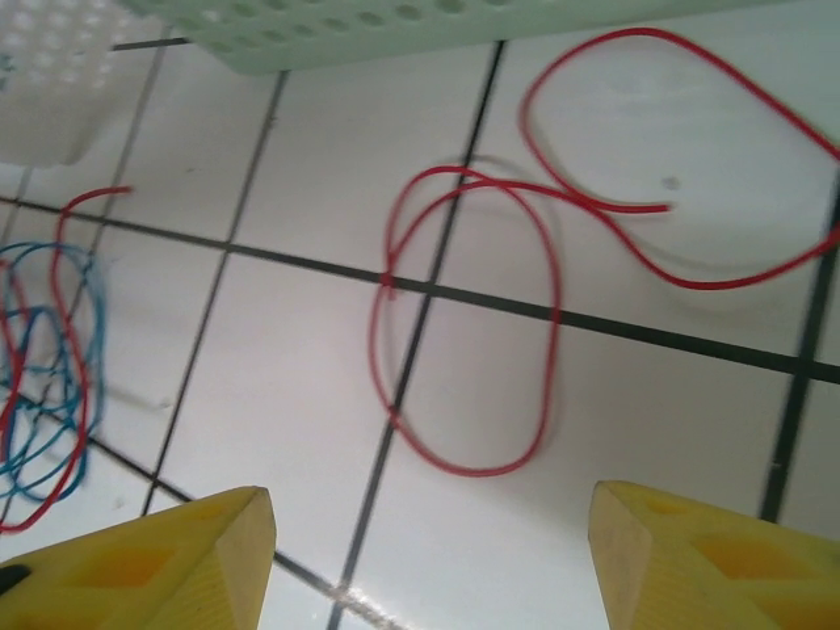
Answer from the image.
1. How far should the hand move laterally to line up with the mint basket at (366, 34)? Round it.
Left by 0.02 metres
2. distance camera the mint basket at (366, 34)
Round it.
0.18 metres
3. in gripper frame, up/down to the mint basket at (366, 34)? Round it.
Up by 0.08 metres
